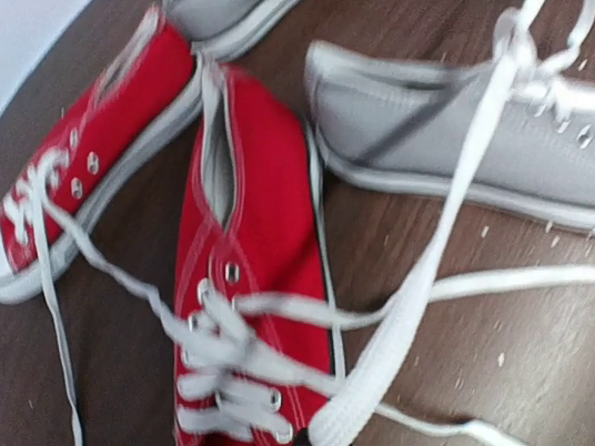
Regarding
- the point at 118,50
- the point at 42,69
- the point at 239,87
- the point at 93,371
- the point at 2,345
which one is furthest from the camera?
the point at 42,69

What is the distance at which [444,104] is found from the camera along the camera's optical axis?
154 millimetres

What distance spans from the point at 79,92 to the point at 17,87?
15.0 cm

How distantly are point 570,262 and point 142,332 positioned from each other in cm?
26.8

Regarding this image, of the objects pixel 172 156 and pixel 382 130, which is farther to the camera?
pixel 172 156

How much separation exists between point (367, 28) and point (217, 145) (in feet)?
0.523

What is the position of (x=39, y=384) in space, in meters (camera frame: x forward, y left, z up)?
(0.233, 0.211, -0.125)

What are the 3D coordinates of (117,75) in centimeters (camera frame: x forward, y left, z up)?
(21.6, 12.0, 9.8)

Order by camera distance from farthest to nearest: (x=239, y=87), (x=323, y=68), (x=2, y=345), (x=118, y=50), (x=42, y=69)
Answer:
(x=42, y=69), (x=118, y=50), (x=2, y=345), (x=239, y=87), (x=323, y=68)

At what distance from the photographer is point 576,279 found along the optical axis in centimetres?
17.0

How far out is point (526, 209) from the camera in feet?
0.578

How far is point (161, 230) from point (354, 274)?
131 mm

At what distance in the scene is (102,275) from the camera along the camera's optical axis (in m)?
0.243

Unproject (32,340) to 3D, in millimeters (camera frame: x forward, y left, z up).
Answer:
(245, 220, -91)

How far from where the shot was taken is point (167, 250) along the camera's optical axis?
235mm

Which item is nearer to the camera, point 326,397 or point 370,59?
point 326,397

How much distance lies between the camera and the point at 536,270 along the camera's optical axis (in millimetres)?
178

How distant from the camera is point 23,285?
0.226m

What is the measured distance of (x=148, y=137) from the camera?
241mm

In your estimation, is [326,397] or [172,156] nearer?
[326,397]

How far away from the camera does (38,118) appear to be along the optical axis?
0.321 meters

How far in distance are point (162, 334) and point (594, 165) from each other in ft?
0.874

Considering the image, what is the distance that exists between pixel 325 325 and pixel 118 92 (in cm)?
18.7
